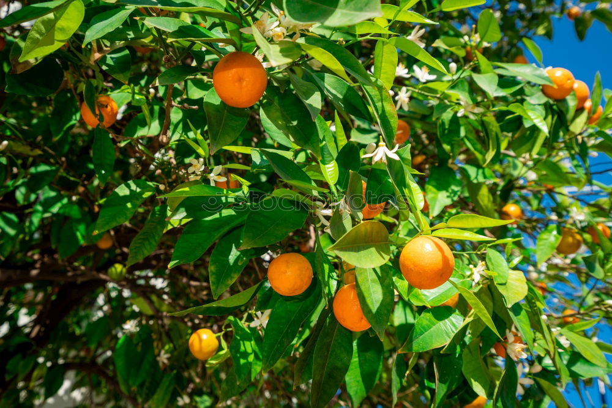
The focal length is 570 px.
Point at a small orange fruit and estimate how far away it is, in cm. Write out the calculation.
Location: (239, 79)
Edge pixels: (229, 52), (250, 106)
Span in pixels = √((250 - 229)² + (106 - 52)²) = 58 px
Real span ≈ 5.8 cm
Depth = focal length · real span / span in pixels = 570 · 5.8 / 58 = 57.0 cm
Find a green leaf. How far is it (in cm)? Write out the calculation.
Location: (223, 304)
Edge pixels: (168, 314), (259, 289)
Span in pixels = √((259 - 168)² + (314 - 289)²) = 94 px
Real span ≈ 11.9 cm
Depth = focal length · real span / span in pixels = 570 · 11.9 / 94 = 72.2 cm
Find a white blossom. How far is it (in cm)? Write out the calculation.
Location: (382, 153)
Edge pixels: (361, 157), (398, 147)
Span in pixels = √((398 - 361)² + (157 - 147)²) = 38 px
Real span ≈ 4.5 cm
Depth = focal length · real span / span in pixels = 570 · 4.5 / 38 = 67.5 cm
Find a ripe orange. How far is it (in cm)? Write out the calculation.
Location: (426, 262)
Edge pixels: (399, 259), (454, 265)
Span in pixels = √((454 - 399)² + (265 - 259)²) = 55 px
Real span ≈ 5.6 cm
Depth = focal length · real span / span in pixels = 570 · 5.6 / 55 = 58.0 cm
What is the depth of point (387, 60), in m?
0.700
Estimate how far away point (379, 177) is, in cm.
68.4
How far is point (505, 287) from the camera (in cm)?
70.9
